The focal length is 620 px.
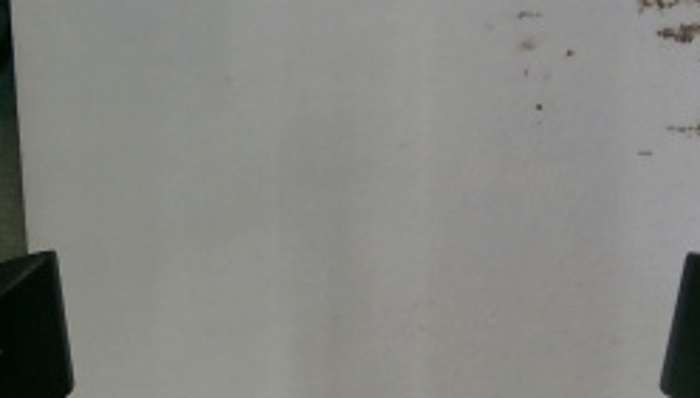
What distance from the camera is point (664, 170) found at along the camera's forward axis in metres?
0.23

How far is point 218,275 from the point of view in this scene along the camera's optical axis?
0.22m

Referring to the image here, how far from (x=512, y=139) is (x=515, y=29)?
0.04 m

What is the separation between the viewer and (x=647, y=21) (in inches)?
8.92

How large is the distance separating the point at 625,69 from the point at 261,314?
156 millimetres

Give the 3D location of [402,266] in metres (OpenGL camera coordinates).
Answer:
(0.018, -0.025, -0.222)

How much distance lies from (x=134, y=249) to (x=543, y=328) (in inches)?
5.94

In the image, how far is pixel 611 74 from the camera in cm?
22.6

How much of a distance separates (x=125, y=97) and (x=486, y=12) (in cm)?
13.2

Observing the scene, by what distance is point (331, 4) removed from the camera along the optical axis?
8.71 inches

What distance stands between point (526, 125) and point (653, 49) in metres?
0.05

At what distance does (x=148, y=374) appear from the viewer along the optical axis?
21.7 centimetres

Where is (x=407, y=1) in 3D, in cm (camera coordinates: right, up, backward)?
(2.0, 6.9, -22.2)

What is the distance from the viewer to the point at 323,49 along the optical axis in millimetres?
221

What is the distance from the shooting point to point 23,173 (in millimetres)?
215

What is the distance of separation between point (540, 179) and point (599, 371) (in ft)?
0.24

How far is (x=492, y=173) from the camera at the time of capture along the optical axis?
224 mm

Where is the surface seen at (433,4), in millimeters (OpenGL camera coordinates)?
(29, 68, -223)
